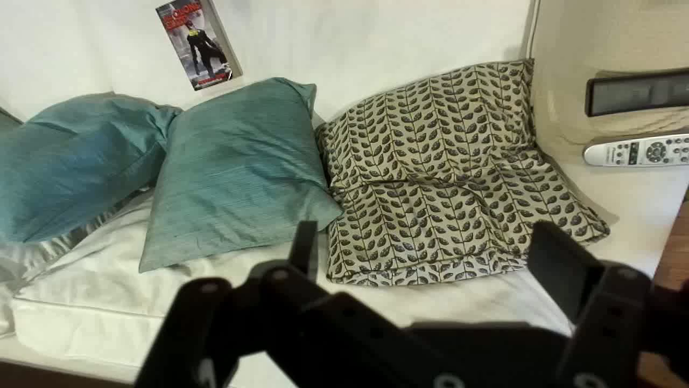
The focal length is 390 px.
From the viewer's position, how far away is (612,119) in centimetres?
58.0

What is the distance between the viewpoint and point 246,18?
694mm

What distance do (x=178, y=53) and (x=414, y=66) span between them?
0.423 meters

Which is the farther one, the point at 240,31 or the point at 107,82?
the point at 107,82

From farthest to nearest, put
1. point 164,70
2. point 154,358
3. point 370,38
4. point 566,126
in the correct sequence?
point 164,70
point 370,38
point 566,126
point 154,358

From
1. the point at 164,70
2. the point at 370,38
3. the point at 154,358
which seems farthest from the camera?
the point at 164,70

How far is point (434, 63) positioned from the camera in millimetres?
686

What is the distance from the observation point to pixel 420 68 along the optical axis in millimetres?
694

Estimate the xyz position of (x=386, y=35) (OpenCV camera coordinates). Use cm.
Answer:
(6.7, -27.2, 67.4)

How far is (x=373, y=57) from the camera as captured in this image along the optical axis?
696mm

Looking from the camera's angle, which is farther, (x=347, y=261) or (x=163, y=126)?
(x=163, y=126)

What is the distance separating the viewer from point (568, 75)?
0.598 meters

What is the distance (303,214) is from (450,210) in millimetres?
260

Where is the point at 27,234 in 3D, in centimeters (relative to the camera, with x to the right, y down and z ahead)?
(-52.6, 6.5, 64.9)

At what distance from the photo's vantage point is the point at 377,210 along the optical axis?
28.25 inches

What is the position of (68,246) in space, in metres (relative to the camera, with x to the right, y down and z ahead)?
(-0.574, 0.104, 0.811)

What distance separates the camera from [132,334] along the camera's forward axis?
0.746m

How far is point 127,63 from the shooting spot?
74.4cm

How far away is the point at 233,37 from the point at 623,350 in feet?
2.480

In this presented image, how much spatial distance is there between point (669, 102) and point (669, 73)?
0.125ft

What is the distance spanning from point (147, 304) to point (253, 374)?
0.232m

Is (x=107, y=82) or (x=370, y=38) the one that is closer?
(x=370, y=38)

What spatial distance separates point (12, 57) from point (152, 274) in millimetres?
512
